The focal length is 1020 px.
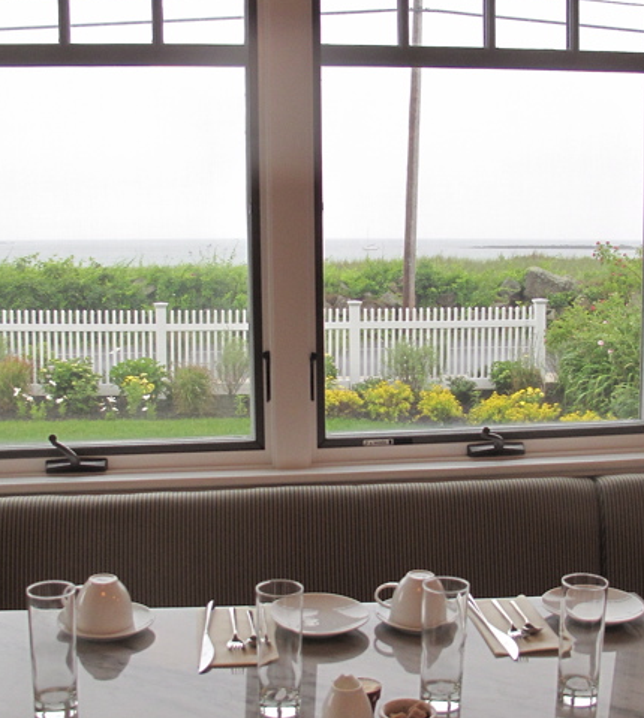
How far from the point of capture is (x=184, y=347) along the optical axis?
10.5 ft

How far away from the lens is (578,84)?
10.9 feet

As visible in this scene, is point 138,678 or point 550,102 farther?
point 550,102

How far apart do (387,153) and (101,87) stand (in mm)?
890

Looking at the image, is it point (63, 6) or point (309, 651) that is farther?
point (63, 6)

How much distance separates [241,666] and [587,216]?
2.11 metres

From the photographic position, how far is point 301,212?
312 cm

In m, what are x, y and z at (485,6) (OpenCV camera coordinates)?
(0.52, -1.10, 3.24)

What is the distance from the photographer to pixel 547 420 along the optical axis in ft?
11.0

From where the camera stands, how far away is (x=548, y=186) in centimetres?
335

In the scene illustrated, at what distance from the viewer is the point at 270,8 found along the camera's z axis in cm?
307

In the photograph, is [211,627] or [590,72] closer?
[211,627]

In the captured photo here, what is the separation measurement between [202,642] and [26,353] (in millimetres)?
1526

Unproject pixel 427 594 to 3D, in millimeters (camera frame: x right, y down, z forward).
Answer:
(159, 354, 1503)

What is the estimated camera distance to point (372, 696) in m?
1.63

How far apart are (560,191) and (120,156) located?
1412mm

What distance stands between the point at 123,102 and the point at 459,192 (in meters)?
1.07

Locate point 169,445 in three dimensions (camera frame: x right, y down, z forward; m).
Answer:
(-0.47, 0.27, 3.18)

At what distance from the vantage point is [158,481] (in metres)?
2.98

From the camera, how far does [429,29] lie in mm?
3232

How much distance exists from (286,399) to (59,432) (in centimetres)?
71
